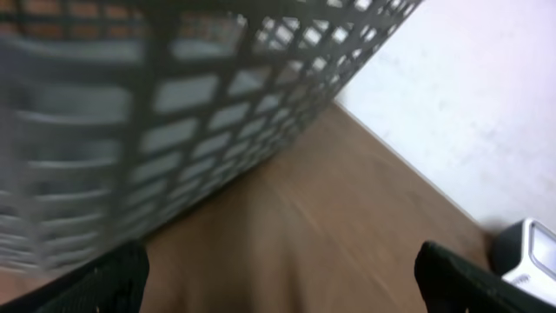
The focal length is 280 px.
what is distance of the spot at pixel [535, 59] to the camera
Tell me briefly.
About 44.3 centimeters from the camera.
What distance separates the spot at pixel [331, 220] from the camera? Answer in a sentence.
The camera is 37.0 centimeters from the spot at pixel [331, 220].
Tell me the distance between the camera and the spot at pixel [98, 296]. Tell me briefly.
About 7.3 centimeters from the camera.
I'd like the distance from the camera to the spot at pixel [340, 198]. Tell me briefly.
41.0 centimeters.
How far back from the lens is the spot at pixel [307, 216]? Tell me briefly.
About 35.5 centimeters.
